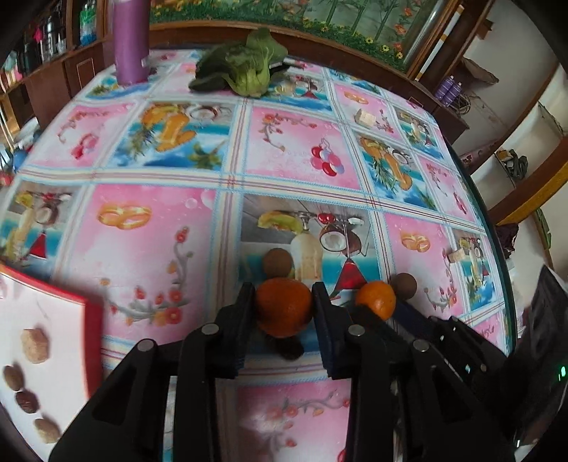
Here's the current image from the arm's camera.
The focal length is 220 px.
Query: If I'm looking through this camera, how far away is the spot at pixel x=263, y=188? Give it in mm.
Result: Looks like 190mm.
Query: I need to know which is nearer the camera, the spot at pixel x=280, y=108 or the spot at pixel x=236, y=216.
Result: The spot at pixel x=236, y=216, it seems.
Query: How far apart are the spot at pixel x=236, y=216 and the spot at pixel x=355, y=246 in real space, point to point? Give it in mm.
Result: approx 106mm
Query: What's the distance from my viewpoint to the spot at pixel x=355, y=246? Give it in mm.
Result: 187mm or so.
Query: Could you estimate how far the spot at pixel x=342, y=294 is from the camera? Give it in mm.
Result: Close to 164mm.
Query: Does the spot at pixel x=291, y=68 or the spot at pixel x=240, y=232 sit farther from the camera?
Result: It would be the spot at pixel x=291, y=68.
